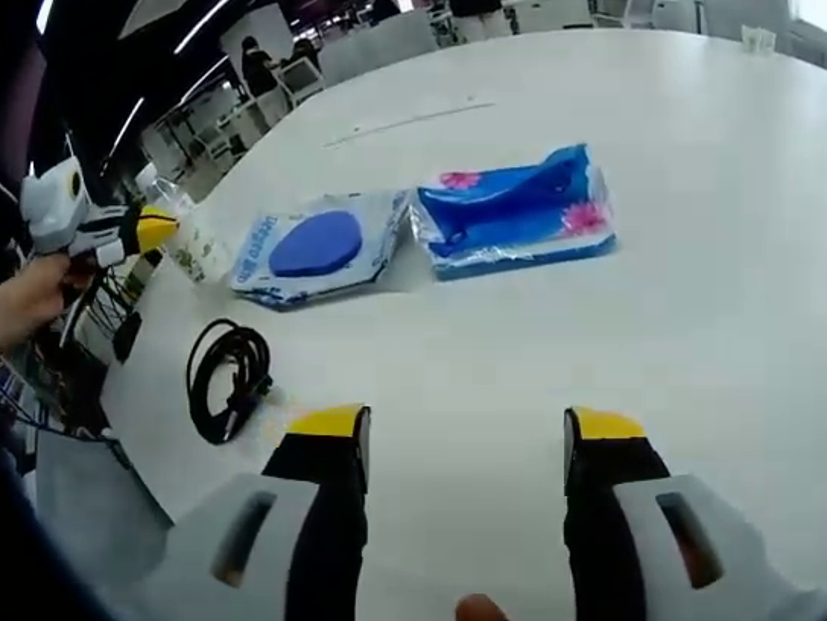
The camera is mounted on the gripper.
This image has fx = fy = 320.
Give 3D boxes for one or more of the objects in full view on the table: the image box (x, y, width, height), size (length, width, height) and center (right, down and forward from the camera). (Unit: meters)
1. blue tissue pack: [410, 145, 206, 135], [0.140, 0.104, 0.039], [0.068, -0.081, 0.212] m

